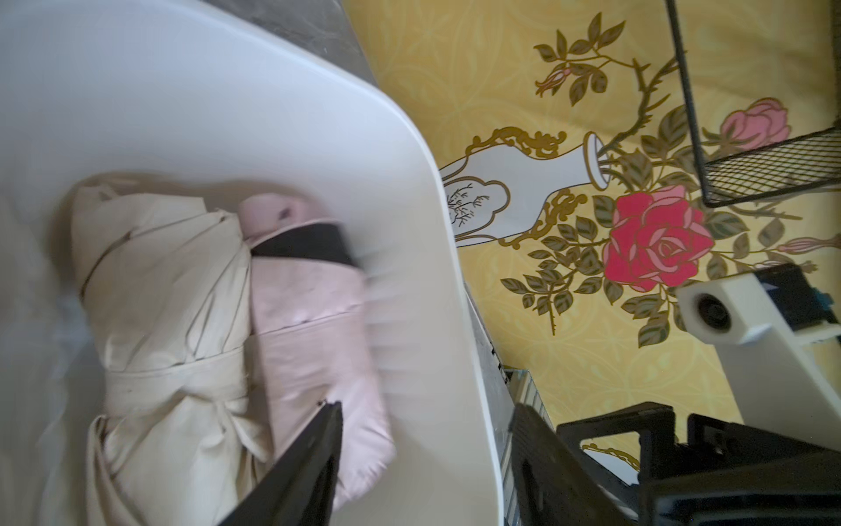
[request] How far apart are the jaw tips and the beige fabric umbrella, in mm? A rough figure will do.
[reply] 104 mm.
